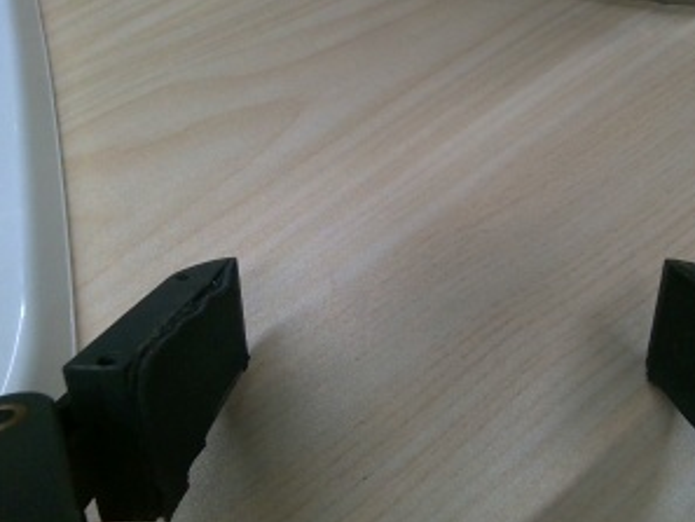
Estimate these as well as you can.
Input: How much distance lies between the bare worktop seen at (434, 158) and the point at (611, 193), point to point? A rough figure will do. Say it as you would aloud.
Output: four centimetres
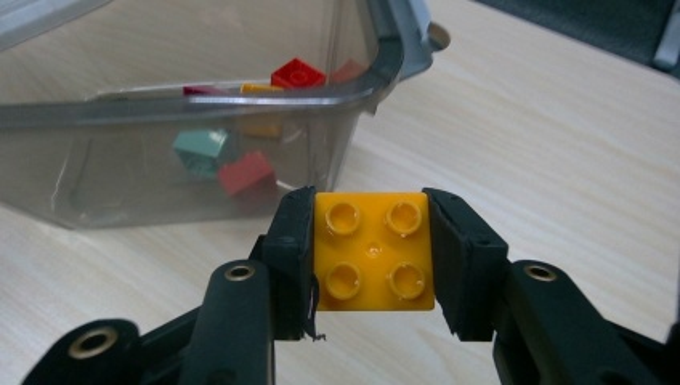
Input: How much distance lies between the point at (279, 127) and the yellow four-stud brick seen at (372, 251), point to point? A rough figure will do. Say it as you would aloud.
Output: eight centimetres
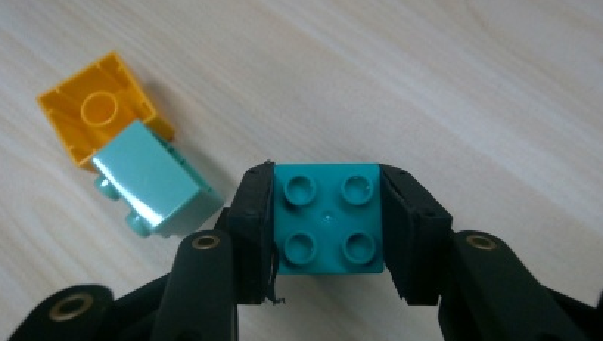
Input: How much distance lies between the orange brick seen at (96, 108) and the teal four-stud brick seen at (328, 217), point to point? A rough figure will do. Say it as you would aloud.
Output: nine centimetres
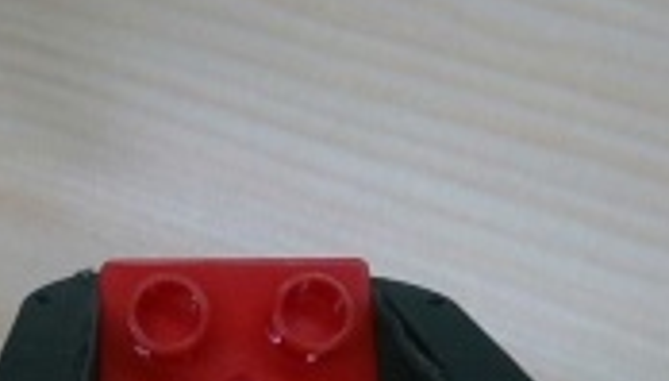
Input: How much distance lies between the point at (63, 209) and the point at (294, 98), point to point? A rough figure will do. Say it as you would aloud.
Output: six centimetres
